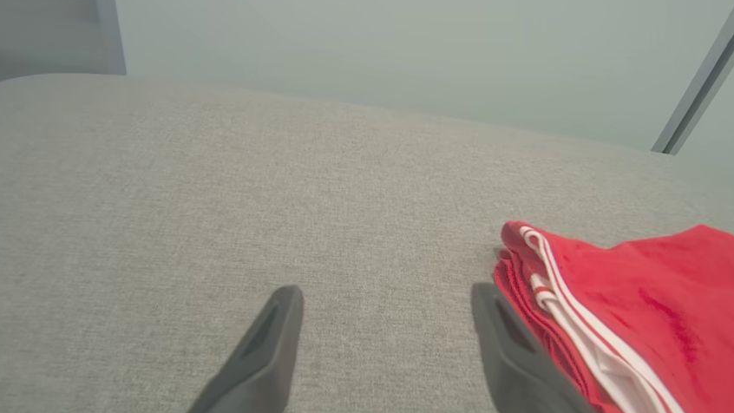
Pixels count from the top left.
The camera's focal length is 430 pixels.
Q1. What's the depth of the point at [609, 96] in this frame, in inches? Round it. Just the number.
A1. 29

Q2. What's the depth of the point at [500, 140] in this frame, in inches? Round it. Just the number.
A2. 16

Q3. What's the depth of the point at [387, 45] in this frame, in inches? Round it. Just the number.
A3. 26

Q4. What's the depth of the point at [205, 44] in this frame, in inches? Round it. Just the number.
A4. 26

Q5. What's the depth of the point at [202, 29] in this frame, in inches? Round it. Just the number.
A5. 25

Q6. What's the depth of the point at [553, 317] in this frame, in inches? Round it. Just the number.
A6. 8

